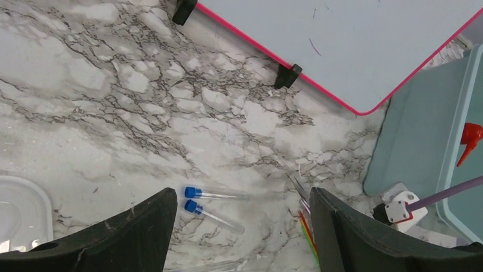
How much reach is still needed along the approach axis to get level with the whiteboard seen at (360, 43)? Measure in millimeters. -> roughly 260 mm
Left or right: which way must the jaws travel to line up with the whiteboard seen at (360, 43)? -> right
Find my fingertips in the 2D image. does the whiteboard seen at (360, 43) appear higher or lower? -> higher
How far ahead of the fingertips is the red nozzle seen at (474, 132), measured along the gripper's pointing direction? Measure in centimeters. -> roughly 21.1 cm
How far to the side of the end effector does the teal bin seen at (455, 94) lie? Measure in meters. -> right: 0.311 m
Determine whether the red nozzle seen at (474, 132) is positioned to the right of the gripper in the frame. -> yes
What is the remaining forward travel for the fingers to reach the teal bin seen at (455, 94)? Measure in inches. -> roughly 10.3 in
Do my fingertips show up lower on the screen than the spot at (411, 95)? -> yes
